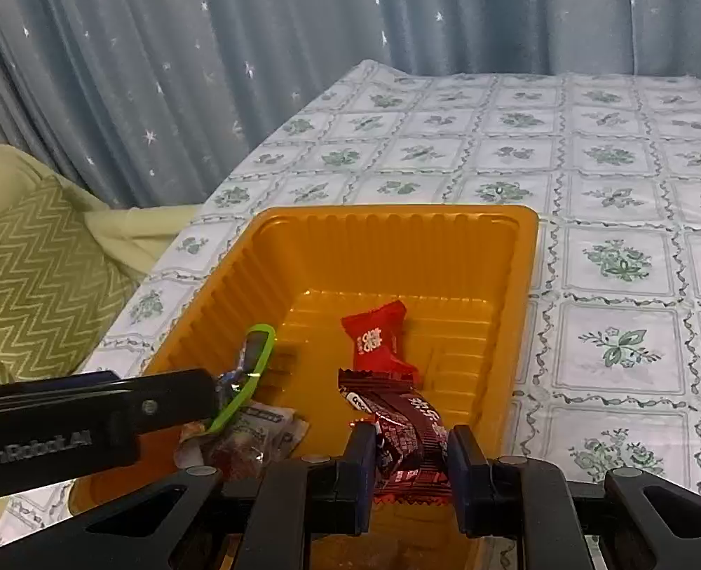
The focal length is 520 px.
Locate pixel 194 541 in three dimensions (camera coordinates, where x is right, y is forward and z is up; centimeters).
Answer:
(-2.5, 7.2, -3.9)

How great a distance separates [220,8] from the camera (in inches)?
33.14

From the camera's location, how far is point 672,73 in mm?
658

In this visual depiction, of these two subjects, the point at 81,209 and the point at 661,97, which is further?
the point at 81,209

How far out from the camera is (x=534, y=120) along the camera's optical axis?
1.901ft

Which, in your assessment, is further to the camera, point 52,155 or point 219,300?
point 52,155

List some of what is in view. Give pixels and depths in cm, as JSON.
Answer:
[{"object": "zigzag cushion", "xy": [14, 289], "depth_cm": 91.1}, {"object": "table", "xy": [694, 219], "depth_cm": 37.4}]

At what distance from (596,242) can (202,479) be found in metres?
0.376

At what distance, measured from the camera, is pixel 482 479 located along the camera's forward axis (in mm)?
94

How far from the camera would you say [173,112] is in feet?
3.586

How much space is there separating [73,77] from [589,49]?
1.132 metres

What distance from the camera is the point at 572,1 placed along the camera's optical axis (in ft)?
2.067

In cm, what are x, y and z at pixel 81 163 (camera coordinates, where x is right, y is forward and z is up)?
(-70.0, 120.4, 31.7)

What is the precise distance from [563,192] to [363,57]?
52.7 centimetres

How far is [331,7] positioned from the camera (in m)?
0.798

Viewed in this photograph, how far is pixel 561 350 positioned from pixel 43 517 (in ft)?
1.284

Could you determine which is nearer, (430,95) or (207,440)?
(207,440)

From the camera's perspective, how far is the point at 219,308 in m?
0.358
